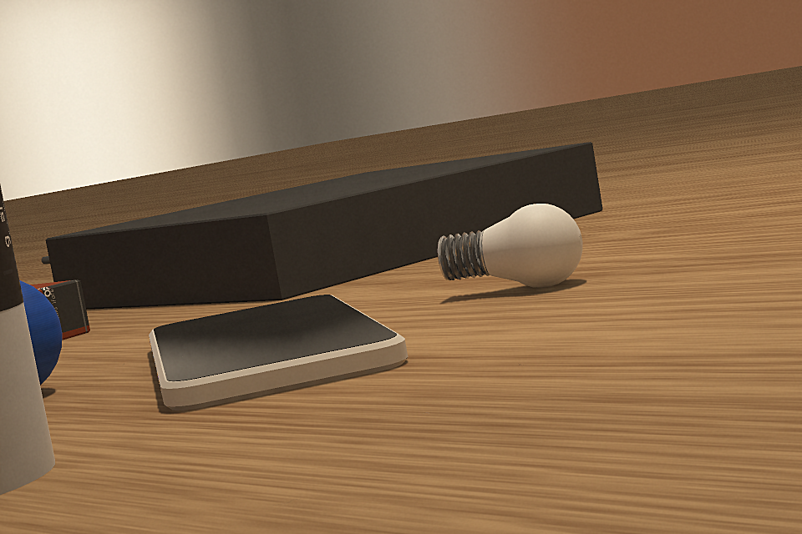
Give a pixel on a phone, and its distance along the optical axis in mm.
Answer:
(269,350), 417 mm

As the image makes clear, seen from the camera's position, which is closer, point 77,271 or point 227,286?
point 227,286

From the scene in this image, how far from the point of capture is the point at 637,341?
0.378 m

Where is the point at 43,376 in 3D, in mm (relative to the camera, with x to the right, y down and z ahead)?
(-114, 35, 458)

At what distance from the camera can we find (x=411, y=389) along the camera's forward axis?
366mm

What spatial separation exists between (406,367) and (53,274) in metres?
0.380

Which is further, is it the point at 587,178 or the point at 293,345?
the point at 587,178

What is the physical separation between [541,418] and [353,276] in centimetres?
33.8

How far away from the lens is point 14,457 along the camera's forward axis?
0.328 metres

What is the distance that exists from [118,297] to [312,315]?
0.242m

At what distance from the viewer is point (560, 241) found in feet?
1.630

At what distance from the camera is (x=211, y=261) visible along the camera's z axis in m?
0.640

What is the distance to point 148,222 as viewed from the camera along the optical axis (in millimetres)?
713

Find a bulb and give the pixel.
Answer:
(516, 249)

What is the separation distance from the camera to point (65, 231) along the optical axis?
1717mm

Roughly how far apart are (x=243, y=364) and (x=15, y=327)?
0.081 m

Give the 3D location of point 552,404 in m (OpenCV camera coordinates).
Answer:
(0.034, 0.031, 0.320)

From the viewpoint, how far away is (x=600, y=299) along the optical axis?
0.461 meters

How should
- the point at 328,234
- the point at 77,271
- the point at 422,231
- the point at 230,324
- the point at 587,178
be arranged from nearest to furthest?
the point at 230,324 → the point at 328,234 → the point at 422,231 → the point at 77,271 → the point at 587,178
